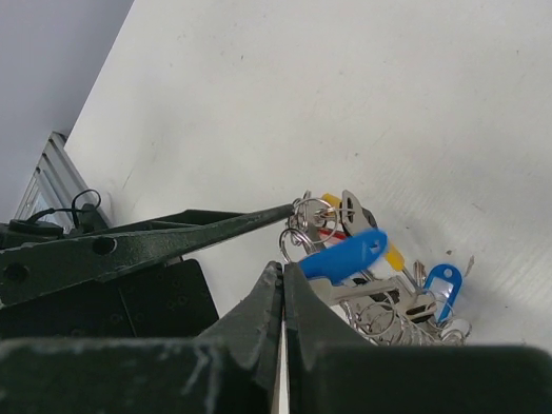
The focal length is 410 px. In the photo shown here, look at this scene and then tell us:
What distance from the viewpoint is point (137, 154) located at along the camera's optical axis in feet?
1.806

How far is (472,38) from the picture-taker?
30.0 cm

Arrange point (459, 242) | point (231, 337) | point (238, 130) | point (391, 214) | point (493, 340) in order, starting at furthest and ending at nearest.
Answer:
point (238, 130), point (391, 214), point (459, 242), point (493, 340), point (231, 337)

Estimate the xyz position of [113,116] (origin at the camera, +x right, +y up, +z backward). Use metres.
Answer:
(-0.239, 0.133, -0.611)

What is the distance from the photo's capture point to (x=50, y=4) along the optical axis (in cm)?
62.7

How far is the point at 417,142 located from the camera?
31.1cm

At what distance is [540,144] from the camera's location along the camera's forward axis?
25.9cm

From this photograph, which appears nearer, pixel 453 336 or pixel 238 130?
pixel 453 336

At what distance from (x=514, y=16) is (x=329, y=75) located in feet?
0.495

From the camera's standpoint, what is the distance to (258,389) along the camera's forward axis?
1.86 inches

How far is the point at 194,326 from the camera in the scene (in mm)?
212

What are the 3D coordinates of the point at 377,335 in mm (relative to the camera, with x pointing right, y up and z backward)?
(51, -64, -201)

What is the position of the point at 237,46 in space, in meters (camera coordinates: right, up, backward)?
(-0.043, 0.178, -0.464)

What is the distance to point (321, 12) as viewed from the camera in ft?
1.302

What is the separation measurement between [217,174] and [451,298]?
27.1 cm

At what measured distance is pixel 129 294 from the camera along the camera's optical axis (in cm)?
19.6

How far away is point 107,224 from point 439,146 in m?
0.445

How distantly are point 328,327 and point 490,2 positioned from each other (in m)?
0.310

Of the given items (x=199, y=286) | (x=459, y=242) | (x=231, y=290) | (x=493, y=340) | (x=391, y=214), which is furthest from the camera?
(x=231, y=290)

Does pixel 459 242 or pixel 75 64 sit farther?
pixel 75 64

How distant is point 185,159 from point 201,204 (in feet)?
0.218

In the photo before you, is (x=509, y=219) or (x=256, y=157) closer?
(x=509, y=219)

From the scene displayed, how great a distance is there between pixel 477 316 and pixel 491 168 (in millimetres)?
101
